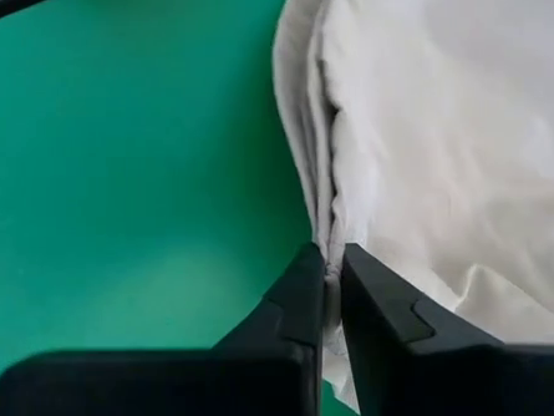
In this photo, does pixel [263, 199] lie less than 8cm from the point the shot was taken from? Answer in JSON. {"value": false}
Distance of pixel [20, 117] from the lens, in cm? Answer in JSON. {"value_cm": 15.0}
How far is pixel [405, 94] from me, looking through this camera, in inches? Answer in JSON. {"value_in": 7.3}
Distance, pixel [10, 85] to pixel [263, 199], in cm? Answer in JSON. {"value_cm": 10.7}
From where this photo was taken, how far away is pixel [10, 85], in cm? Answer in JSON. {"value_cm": 14.7}
